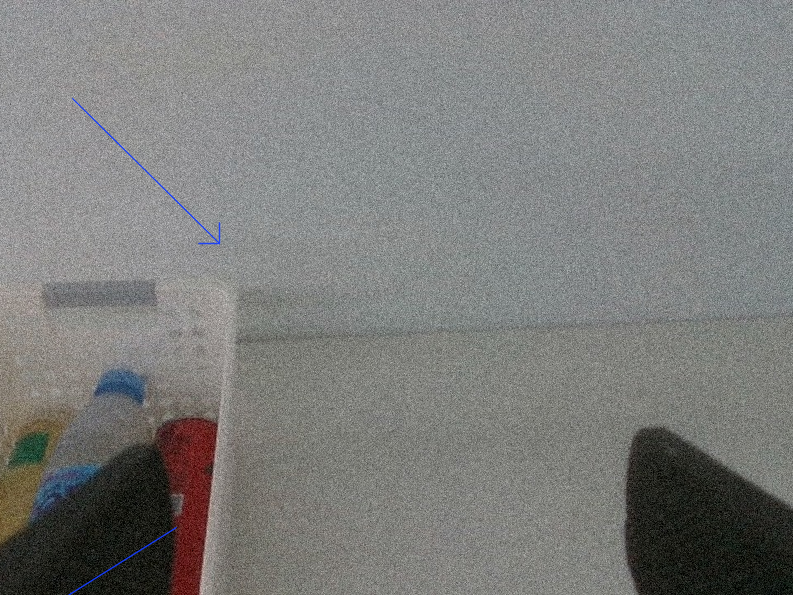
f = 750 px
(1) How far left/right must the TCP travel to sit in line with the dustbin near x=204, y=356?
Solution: 127 millimeters left.
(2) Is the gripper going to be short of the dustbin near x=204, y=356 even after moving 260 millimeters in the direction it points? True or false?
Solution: True.
